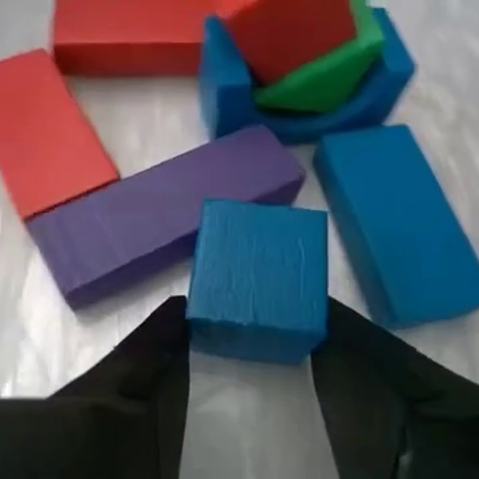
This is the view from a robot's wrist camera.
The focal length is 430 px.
Operator: If things can only be pushed rightward in the camera's view, which of the small blue cube near 258,278 or the longer blue block near 401,221 should be pushed to widen the gap between them?
Robot: The longer blue block
Operator: Sliding the longer blue block near 401,221 straight sideways in the image until it meets the green wedge, which direction would it travel: left or right?
Robot: Left
Operator: If a caption for this image read 'the long purple block near 165,212 is on the right, the green wedge is on the left', would the caption contain an error?
Robot: Yes
Operator: Suppose a light puff of air blows the long purple block near 165,212 slightly toward the camera's left. Do the long purple block near 165,212 and the red block near 290,31 end up closer together or further apart?
Robot: Further apart
